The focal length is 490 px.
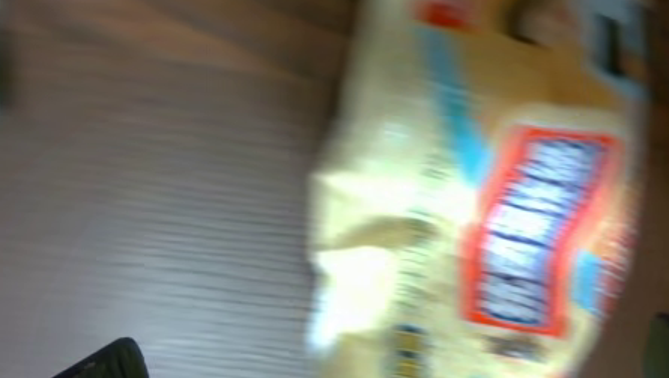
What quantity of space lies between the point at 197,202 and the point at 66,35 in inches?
2.97

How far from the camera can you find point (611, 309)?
0.22 metres

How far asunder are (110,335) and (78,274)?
0.091 feet

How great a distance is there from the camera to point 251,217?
0.659ft

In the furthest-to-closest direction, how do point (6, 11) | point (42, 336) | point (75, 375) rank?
point (42, 336) → point (6, 11) → point (75, 375)

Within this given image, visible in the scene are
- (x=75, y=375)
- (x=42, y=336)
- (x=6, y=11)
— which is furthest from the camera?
(x=42, y=336)

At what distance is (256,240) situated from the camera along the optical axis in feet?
0.66

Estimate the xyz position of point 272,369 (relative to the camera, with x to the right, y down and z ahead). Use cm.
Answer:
(-2.6, 7.8, 21.2)

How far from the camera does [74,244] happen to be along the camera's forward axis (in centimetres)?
19.8

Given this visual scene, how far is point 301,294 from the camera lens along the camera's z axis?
208mm

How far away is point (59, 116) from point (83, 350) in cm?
9.3

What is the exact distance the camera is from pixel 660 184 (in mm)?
210

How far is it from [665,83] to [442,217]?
131 mm

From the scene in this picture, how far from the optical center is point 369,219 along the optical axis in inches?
6.40

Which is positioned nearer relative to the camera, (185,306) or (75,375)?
(75,375)

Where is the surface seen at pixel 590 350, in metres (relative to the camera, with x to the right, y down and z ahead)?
(0.122, 0.077, 0.221)

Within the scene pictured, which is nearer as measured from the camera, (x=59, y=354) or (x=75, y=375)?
(x=75, y=375)

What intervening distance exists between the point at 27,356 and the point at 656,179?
27.7 centimetres

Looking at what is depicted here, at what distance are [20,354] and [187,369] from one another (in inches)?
2.51

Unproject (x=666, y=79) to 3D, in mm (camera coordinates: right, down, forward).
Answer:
(146, -49, 201)

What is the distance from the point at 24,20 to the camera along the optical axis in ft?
0.60

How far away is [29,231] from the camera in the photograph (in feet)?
0.64

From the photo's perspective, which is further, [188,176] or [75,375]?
[188,176]
